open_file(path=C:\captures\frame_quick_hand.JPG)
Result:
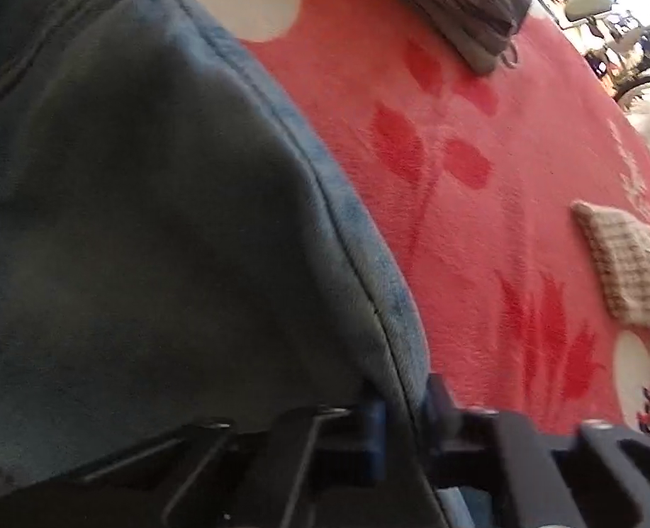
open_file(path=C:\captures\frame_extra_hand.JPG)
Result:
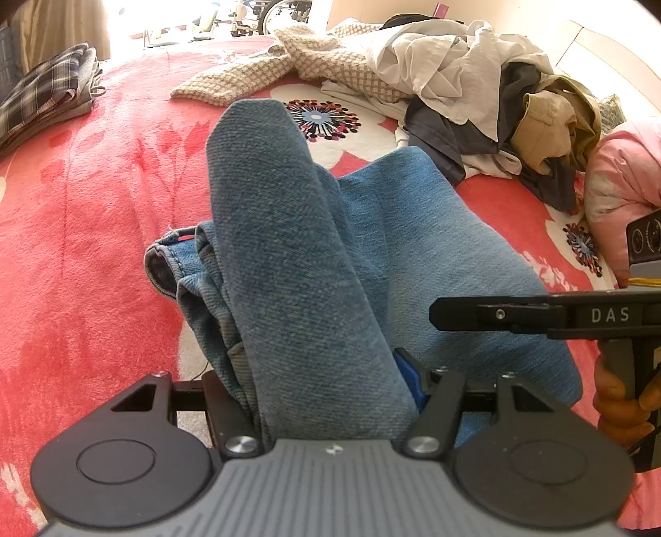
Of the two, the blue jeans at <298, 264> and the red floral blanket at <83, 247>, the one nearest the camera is the blue jeans.
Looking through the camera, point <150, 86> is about 15.2 inches away.
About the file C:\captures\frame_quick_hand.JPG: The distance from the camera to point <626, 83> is 72.7 inches.
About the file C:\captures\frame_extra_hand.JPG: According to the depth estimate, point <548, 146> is 15.0 inches from the camera.
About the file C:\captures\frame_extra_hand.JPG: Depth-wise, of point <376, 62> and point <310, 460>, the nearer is point <310, 460>.
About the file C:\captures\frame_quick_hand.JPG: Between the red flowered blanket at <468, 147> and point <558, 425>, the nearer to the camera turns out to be point <558, 425>.
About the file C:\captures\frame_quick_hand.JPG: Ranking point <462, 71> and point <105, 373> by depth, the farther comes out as point <462, 71>.
